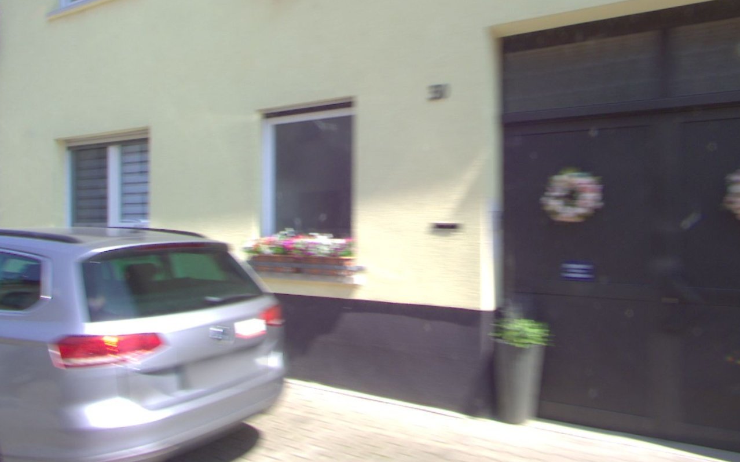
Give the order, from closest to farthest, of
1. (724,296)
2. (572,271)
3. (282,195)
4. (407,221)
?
(724,296)
(572,271)
(407,221)
(282,195)

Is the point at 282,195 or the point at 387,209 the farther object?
the point at 282,195

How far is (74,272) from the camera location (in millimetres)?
3004

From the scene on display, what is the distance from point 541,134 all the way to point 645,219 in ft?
3.24

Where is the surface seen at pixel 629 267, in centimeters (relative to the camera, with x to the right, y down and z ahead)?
(190, 25, 414)

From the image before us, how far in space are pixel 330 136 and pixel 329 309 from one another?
8.85 feet

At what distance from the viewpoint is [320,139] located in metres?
7.09

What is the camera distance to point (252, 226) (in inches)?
229

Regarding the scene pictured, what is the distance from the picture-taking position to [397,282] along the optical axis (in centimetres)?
488

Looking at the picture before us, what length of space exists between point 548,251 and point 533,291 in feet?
1.07

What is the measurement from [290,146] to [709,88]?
4198 millimetres

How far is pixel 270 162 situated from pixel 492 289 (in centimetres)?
269

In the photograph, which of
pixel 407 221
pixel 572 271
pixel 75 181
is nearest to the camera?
pixel 572 271

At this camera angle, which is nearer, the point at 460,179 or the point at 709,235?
the point at 709,235

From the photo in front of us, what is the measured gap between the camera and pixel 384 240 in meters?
4.98

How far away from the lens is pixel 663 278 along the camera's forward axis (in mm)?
4027

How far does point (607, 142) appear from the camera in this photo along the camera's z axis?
4.21m

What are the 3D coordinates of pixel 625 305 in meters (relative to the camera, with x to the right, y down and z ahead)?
(1.87, 0.52, 4.14)

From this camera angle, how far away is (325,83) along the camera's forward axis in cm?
528

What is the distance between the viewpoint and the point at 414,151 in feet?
15.8

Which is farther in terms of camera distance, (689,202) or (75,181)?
(75,181)

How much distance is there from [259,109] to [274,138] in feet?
1.02

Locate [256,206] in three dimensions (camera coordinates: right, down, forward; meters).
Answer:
(-1.16, -0.24, 5.81)
